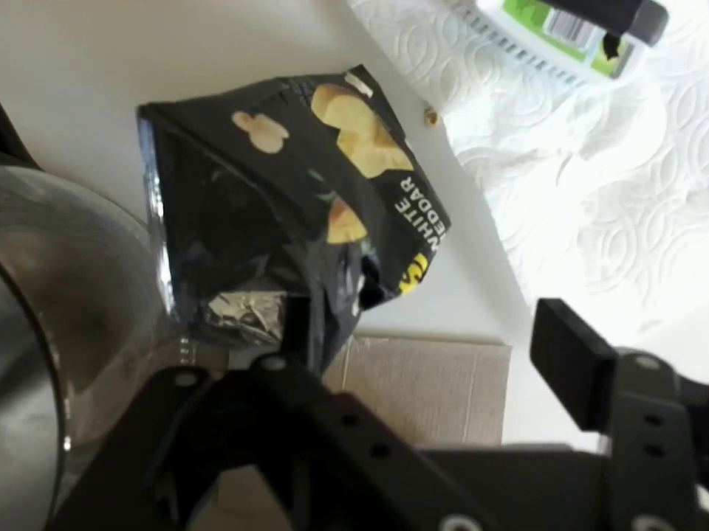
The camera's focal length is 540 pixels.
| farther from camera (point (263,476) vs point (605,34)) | Point (605,34). |
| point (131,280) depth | 191 mm. |
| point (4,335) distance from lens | 122 mm. |
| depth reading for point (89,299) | 158 mm. |
